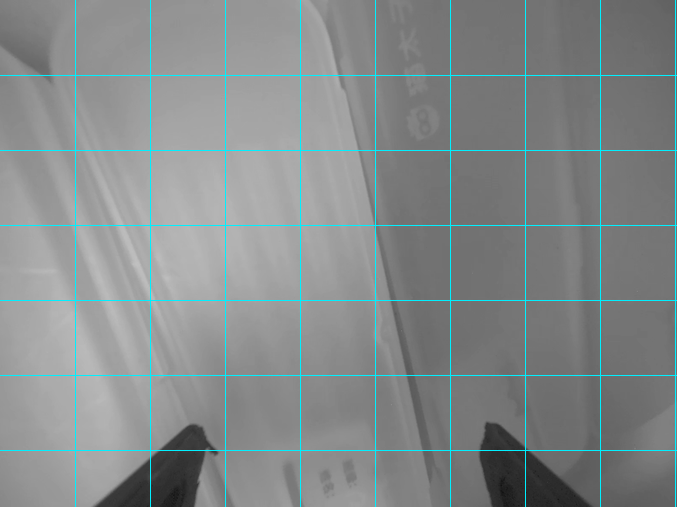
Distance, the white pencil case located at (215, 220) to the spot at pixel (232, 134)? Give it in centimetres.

2.7

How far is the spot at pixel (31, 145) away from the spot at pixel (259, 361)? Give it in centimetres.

9.4

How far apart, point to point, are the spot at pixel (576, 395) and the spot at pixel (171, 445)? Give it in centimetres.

16.5

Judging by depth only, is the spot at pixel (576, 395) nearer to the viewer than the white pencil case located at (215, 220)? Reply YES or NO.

NO

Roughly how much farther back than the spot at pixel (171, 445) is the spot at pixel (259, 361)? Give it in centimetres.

2.8

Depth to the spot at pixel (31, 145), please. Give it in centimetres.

8.8

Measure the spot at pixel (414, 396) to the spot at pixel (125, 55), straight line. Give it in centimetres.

15.2

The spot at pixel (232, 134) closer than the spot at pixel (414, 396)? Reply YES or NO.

YES

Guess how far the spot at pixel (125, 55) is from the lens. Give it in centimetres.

8.9

